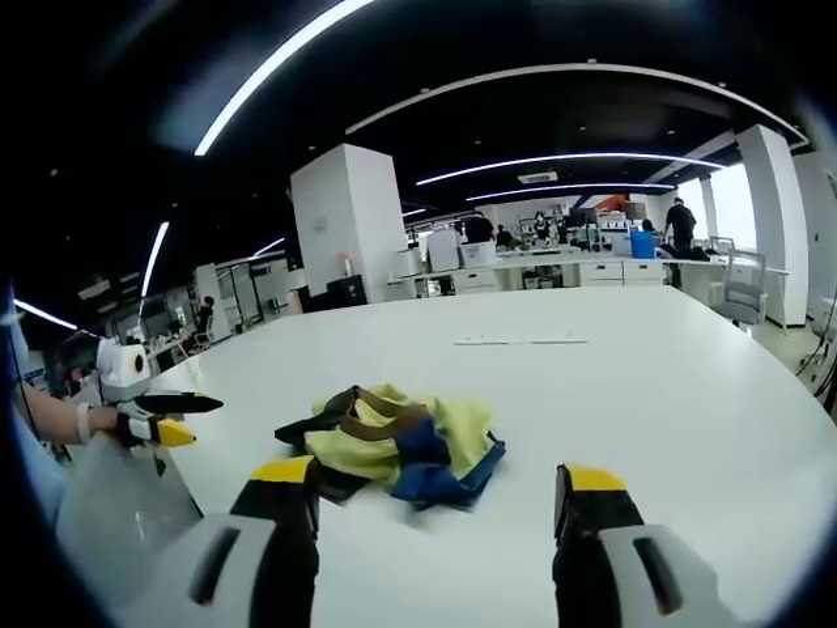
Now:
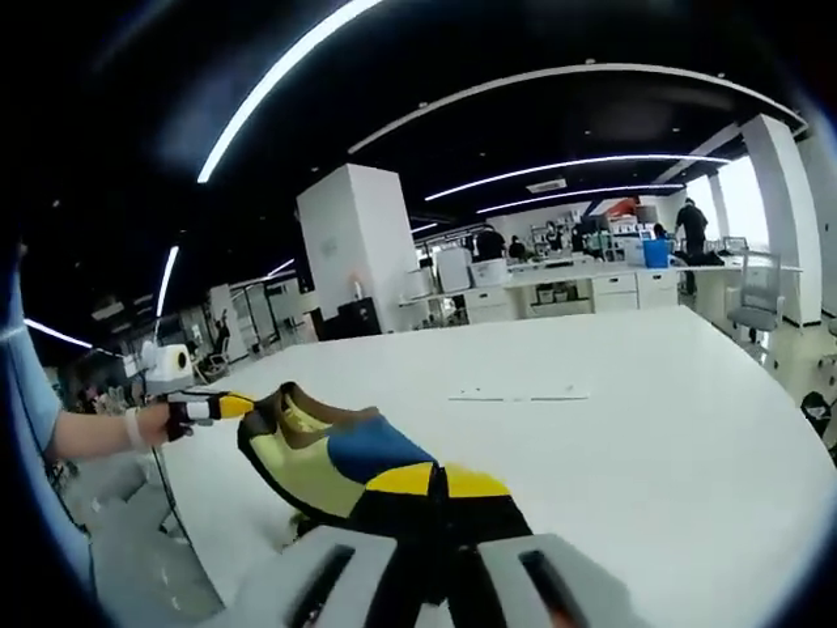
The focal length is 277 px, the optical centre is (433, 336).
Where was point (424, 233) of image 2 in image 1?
[413, 218]
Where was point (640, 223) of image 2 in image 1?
[628, 219]
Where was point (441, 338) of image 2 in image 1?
[436, 303]
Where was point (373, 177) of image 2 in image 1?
[368, 158]
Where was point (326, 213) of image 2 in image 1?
[319, 192]
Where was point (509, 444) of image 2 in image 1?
[518, 373]
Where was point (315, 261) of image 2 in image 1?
[305, 238]
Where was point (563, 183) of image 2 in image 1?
[554, 176]
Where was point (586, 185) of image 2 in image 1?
[577, 179]
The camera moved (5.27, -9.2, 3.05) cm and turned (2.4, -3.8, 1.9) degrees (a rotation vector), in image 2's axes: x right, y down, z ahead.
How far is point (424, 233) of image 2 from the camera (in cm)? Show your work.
Same point in image 1: (413, 218)
Lens distortion: too large to triangulate
Depth by eye ≈ 557.1 cm
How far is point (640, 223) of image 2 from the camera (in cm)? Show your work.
Same point in image 1: (628, 219)
Lens distortion: too large to triangulate
Depth by eye ≈ 360.9 cm
